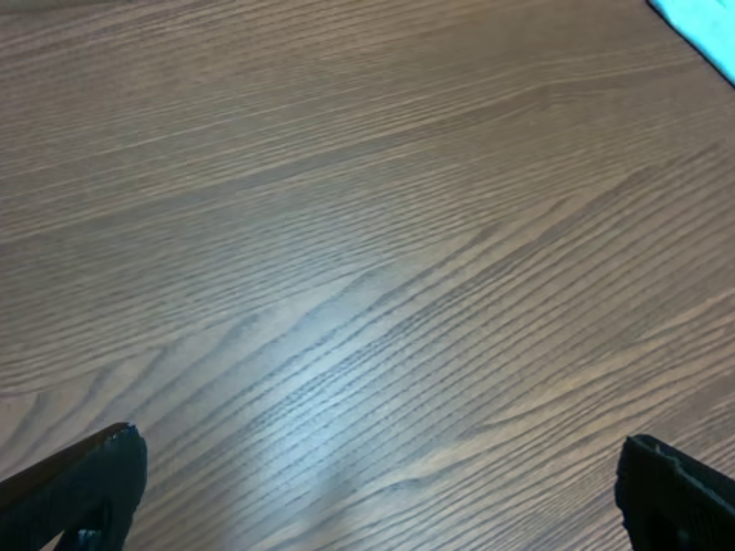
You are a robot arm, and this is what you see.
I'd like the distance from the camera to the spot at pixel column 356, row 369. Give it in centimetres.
30.7 centimetres
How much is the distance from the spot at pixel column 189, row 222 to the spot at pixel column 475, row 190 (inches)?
8.0 inches
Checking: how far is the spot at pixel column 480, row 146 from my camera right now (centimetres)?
39.0 centimetres
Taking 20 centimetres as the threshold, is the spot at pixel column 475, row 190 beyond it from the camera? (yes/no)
Yes
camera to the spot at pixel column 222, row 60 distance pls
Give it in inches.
14.4 inches
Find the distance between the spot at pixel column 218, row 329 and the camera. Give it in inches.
11.7 inches
